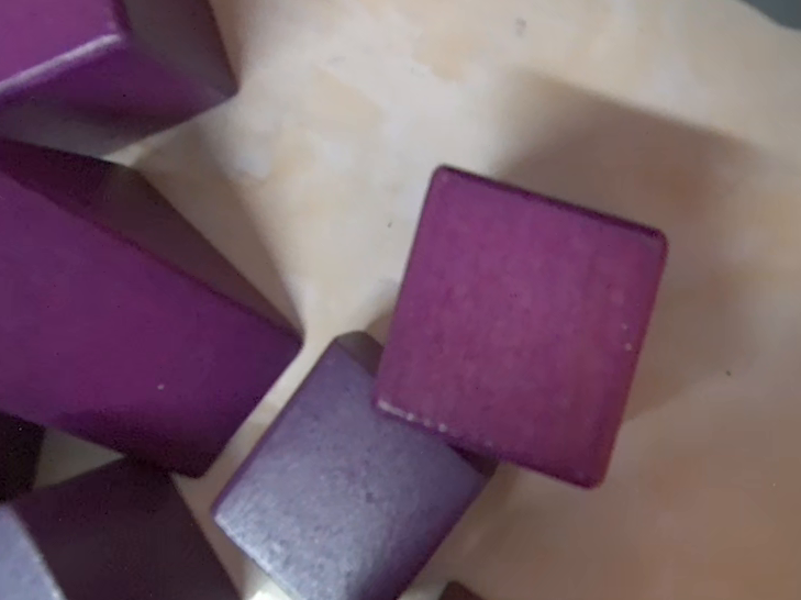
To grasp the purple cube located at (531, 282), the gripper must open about 1.2 inches.
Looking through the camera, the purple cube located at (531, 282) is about 3.5 inches away.
